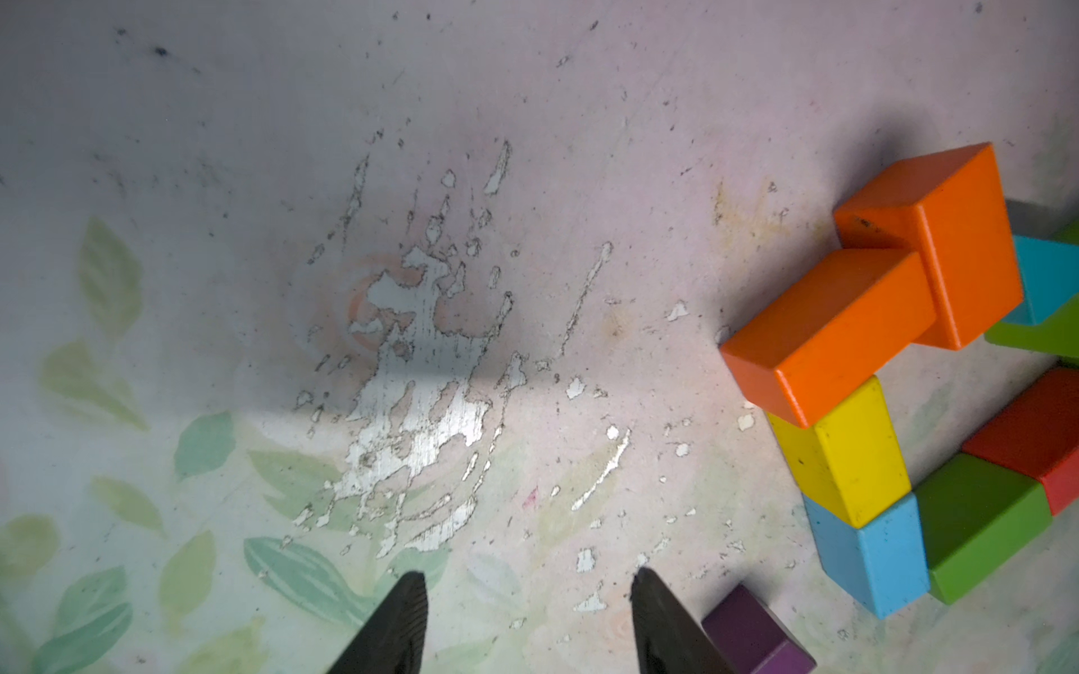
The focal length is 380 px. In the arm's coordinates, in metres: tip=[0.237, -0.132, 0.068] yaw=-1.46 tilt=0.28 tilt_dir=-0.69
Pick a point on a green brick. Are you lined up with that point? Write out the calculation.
Green brick: pixel (975, 539)
Spot straight below the gripper: (503, 451)
Gap right in the picture ≈ 0.213 m
Gap up in the picture ≈ -0.050 m
Picture right, in the arm's axes = (cos(yaw), sin(yaw)) = (cos(-1.46), sin(-1.46)) = (0.111, -0.994)
Picture up, in the arm's axes = (-sin(yaw), cos(yaw)) = (0.994, 0.111)
Move = gap right * picture right + gap up * picture up = 0.213 * (0.111, -0.994) + (-0.050) * (0.994, 0.111) = (-0.026, -0.217) m
Goal = tip + move = (0.237, -0.132) + (-0.026, -0.217) = (0.211, -0.349) m
Length of the move = sqrt((-0.026)^2 + (-0.217)^2) = 0.219 m
Lined up (within 0.02 m)? 0.219 >= 0.02, so no
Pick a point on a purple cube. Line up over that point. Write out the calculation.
Purple cube: pixel (751, 637)
Spot straight below the gripper: (503, 451)
Gap right in the picture ≈ 0.108 m
Gap up in the picture ≈ -0.088 m
Picture right, in the arm's axes = (cos(yaw), sin(yaw)) = (cos(-1.46), sin(-1.46)) = (0.111, -0.994)
Picture up, in the arm's axes = (-sin(yaw), cos(yaw)) = (0.994, 0.111)
Move = gap right * picture right + gap up * picture up = 0.108 * (0.111, -0.994) + (-0.088) * (0.994, 0.111) = (-0.075, -0.117) m
Goal = tip + move = (0.237, -0.132) + (-0.075, -0.117) = (0.162, -0.249) m
Length of the move = sqrt((-0.075)^2 + (-0.117)^2) = 0.139 m
Lined up already (within 0.02 m)? 0.139 >= 0.02, so no
